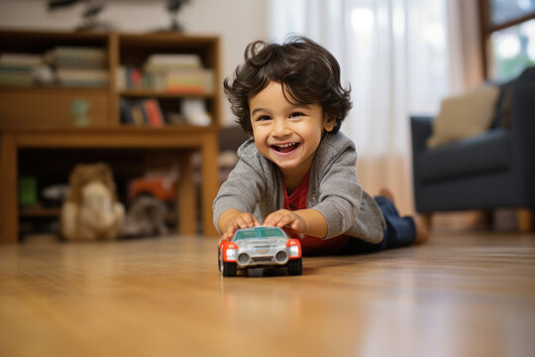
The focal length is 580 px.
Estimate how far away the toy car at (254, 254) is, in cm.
81.4
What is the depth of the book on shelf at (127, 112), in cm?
333.4
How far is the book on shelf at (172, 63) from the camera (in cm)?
340.2
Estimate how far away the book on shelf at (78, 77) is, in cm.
328.1
